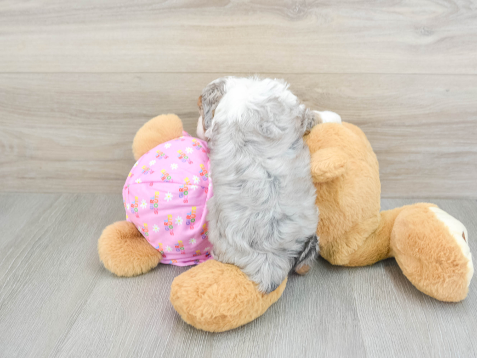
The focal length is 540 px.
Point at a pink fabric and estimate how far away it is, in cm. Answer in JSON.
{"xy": [172, 199], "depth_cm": 67.7}
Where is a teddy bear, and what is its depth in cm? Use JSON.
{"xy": [336, 232], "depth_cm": 69.2}
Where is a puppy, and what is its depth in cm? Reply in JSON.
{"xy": [259, 179], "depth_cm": 61.5}
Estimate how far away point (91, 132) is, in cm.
86.3
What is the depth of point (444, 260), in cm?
64.3
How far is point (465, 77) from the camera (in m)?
0.802
